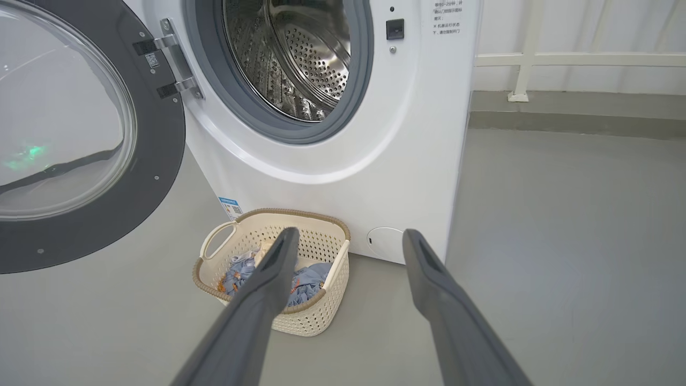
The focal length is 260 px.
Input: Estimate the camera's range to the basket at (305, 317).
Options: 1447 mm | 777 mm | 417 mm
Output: 417 mm
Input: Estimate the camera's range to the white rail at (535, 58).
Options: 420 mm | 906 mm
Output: 906 mm
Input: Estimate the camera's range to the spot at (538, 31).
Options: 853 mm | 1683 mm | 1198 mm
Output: 853 mm
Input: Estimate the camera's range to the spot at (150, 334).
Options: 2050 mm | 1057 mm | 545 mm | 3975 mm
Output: 545 mm
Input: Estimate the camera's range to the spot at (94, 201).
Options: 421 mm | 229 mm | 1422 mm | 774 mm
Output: 421 mm
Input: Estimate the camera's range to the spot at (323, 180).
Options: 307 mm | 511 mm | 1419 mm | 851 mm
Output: 511 mm
